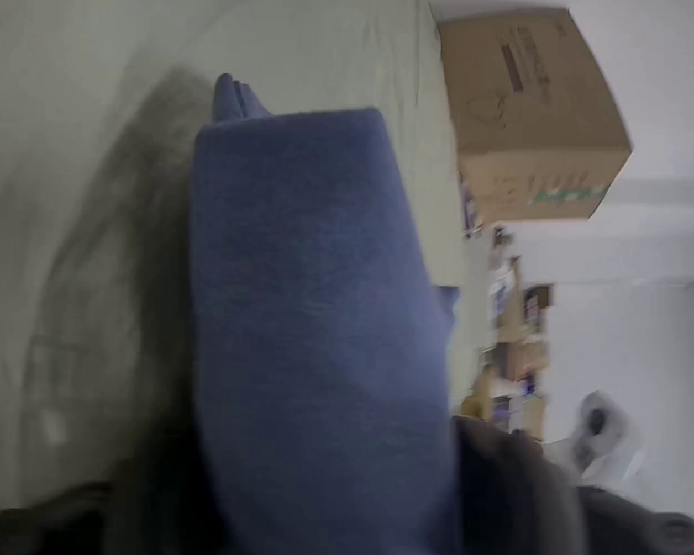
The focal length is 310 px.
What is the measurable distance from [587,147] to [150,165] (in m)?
0.878

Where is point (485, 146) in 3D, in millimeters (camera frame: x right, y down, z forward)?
(354, -337, 708)

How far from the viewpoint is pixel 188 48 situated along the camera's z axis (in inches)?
2.75

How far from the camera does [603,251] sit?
2293 mm

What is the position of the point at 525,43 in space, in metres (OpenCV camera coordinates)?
(0.547, -0.723, 0.688)

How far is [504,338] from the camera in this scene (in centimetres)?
163.5

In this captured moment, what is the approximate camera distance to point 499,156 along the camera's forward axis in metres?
0.705

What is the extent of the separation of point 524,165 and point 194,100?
0.863 metres

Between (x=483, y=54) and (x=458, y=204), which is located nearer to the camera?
(x=458, y=204)

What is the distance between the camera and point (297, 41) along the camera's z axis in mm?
120

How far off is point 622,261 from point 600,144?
253.8 cm

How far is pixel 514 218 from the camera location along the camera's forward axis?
107.5 cm

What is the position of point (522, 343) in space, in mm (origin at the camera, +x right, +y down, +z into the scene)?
(1397, 524, 2218)

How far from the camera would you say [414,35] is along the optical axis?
0.374 meters

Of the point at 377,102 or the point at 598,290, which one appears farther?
the point at 598,290

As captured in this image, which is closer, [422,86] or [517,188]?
[422,86]

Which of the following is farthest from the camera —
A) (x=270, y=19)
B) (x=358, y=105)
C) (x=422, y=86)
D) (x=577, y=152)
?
(x=577, y=152)

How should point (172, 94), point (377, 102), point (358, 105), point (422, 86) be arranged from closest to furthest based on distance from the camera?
point (172, 94) < point (358, 105) < point (377, 102) < point (422, 86)

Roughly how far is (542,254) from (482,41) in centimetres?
236.3

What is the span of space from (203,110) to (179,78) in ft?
0.042

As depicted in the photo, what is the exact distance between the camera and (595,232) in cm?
227.5

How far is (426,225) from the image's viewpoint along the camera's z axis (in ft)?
1.092

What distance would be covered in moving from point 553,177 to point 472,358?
0.587 m
